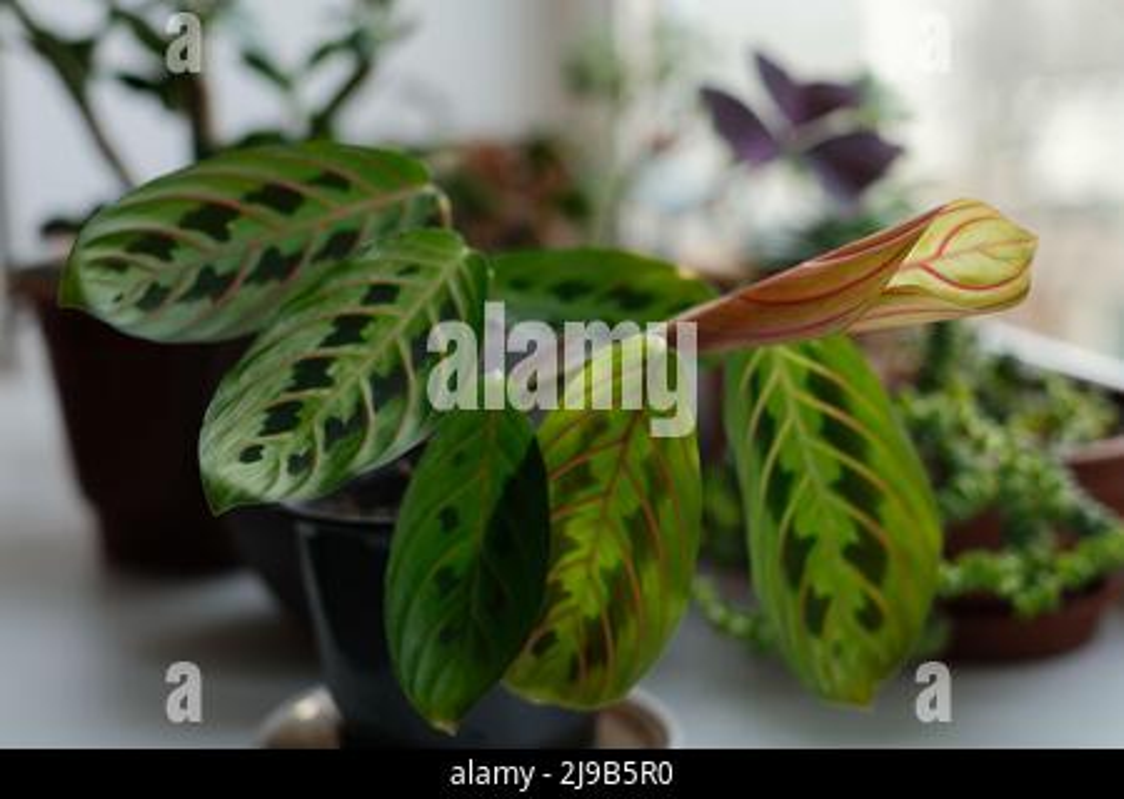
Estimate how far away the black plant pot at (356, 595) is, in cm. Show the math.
Edge pixels: (369, 480), (587, 747)
Real size ≈ 13.8 cm
Size in the image = √((587 - 369)² + (747 - 480)²) = 345 px
Focal length ≈ 1400 px
Distance = focal length · real size / size in the image = 1400 · 13.8 / 345 = 56.0 cm
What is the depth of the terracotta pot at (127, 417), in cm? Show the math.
Edge pixels: (58, 262), (162, 573)
Real size ≈ 20.3 cm
Size in the image = √((162 - 58)² + (573 - 262)²) = 328 px
Distance = focal length · real size / size in the image = 1400 · 20.3 / 328 = 86.6 cm
